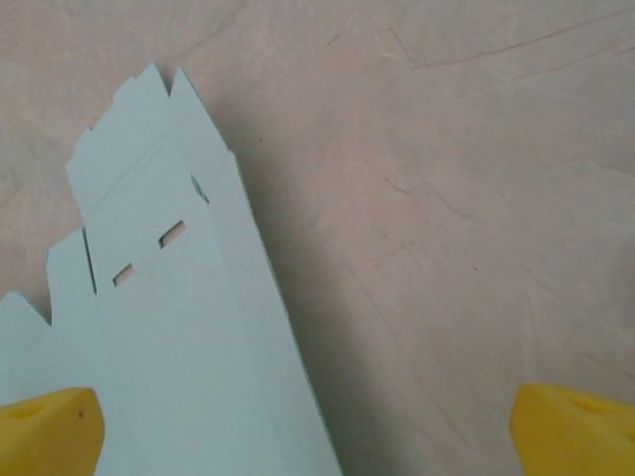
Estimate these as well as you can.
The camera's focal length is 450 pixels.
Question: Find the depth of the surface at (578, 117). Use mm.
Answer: 118 millimetres

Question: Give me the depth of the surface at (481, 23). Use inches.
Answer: 5.3 inches

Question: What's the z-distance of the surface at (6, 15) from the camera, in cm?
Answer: 37.1 centimetres

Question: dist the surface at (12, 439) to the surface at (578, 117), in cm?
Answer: 14.0 centimetres

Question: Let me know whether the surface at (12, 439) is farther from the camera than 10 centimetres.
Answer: no

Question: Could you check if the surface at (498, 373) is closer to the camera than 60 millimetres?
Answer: no

